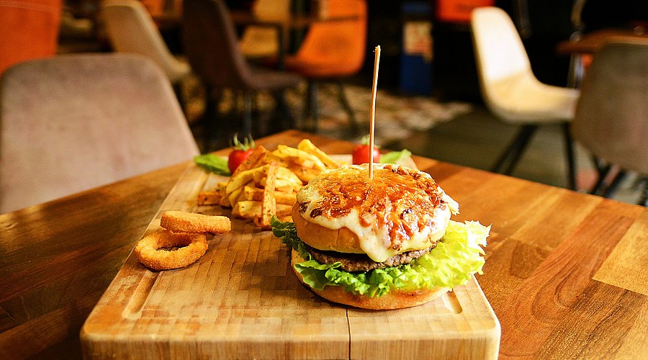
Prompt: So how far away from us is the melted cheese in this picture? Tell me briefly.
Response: Depth: 50.6 cm.

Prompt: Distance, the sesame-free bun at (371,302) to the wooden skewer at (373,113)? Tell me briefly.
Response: Around 14.1 cm, point to point.

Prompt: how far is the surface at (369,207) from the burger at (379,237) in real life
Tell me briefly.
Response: About 2.4 cm apart.

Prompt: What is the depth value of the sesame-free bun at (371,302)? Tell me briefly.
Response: Around 49.0 cm.

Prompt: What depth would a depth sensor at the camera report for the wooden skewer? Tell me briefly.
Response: The wooden skewer sits about 53.7 cm away.

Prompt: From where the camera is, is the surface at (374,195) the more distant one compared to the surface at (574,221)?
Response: no

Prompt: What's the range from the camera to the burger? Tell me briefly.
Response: Estimated at 49.5 cm.

